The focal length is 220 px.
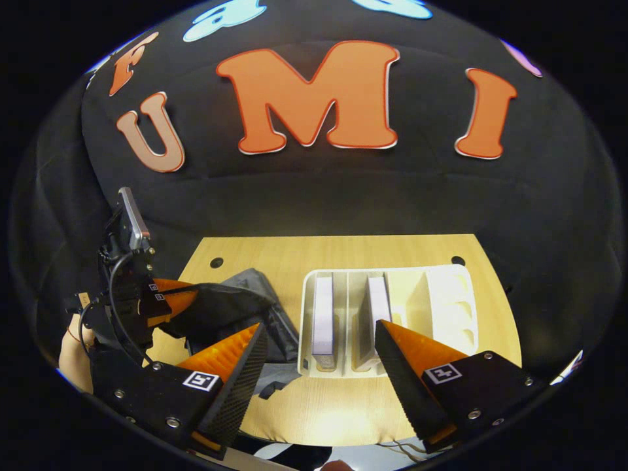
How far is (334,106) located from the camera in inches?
15.26

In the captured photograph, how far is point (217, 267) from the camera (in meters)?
0.716

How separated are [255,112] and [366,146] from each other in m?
0.286

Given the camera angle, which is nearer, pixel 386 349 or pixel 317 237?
pixel 386 349

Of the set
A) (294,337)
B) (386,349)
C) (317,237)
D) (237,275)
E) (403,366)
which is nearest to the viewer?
(403,366)

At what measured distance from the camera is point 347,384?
36.4 cm

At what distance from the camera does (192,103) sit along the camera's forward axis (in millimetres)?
361

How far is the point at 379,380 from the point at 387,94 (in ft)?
2.427

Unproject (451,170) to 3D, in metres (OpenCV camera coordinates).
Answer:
(0.405, -0.221, 0.498)

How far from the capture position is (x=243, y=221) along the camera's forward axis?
2.422 ft

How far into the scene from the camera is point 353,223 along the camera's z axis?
2.360 ft

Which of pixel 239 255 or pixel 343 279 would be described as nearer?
pixel 343 279

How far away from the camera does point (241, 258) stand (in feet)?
2.434

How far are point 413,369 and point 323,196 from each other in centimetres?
59.3

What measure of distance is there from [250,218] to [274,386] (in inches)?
23.84

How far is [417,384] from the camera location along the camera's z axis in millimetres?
63

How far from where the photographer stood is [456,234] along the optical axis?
71.3cm

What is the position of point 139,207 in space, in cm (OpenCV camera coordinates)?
(-74.9, -14.5, 66.3)

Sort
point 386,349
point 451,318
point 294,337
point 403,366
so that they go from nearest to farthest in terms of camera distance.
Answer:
point 403,366 < point 386,349 < point 451,318 < point 294,337

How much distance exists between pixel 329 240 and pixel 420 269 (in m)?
0.410

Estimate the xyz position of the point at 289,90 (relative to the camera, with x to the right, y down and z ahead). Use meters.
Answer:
(-0.053, -0.364, 0.358)

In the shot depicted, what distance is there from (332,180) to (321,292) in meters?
0.381
